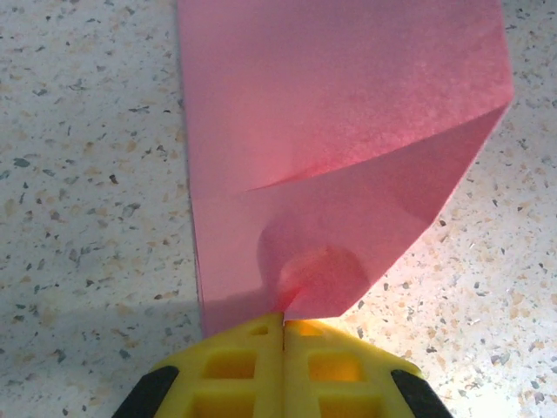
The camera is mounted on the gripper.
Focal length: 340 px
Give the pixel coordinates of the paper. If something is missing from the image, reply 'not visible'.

(x=339, y=130)

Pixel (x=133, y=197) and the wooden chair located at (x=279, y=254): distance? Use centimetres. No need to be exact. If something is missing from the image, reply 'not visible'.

not visible

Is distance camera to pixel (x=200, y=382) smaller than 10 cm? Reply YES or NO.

YES.

